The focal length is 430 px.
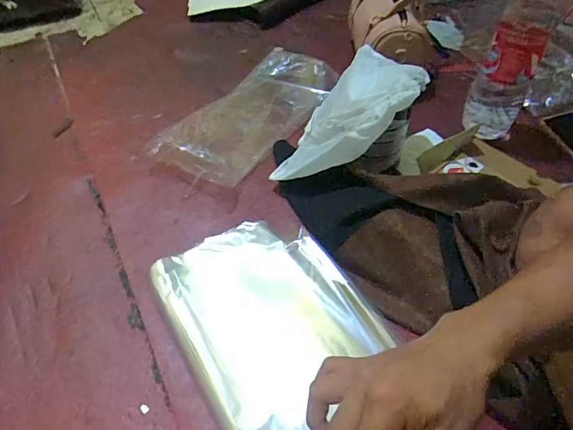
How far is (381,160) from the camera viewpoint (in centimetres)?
72.3

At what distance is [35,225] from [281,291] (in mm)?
438

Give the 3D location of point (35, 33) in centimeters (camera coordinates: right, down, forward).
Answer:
(-67.0, -48.4, 115.2)

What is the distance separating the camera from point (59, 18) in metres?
1.22

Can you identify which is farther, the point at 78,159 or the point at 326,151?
the point at 78,159

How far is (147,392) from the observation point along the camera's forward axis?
0.53 meters

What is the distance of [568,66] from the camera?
967 millimetres

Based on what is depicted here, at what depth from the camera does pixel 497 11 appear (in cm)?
103.5

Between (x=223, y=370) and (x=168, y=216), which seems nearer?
(x=223, y=370)

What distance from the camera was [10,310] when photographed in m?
0.61

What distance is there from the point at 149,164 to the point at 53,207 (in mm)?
176

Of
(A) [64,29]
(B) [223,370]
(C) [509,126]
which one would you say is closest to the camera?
(B) [223,370]

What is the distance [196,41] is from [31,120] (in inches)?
18.98

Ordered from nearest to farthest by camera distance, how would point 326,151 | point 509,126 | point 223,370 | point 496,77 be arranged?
point 223,370 < point 326,151 < point 496,77 < point 509,126

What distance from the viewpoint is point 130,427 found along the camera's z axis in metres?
0.51

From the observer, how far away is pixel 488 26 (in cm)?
102.7

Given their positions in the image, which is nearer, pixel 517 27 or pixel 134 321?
pixel 134 321

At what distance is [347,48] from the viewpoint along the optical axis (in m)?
1.10

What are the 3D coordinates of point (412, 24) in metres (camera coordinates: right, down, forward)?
(0.238, -0.358, 0.812)

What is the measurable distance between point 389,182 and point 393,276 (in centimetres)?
13.4

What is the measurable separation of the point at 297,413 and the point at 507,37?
62.8 centimetres

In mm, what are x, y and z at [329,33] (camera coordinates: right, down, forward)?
(107, -457, 1086)

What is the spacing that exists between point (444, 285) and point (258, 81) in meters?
0.60
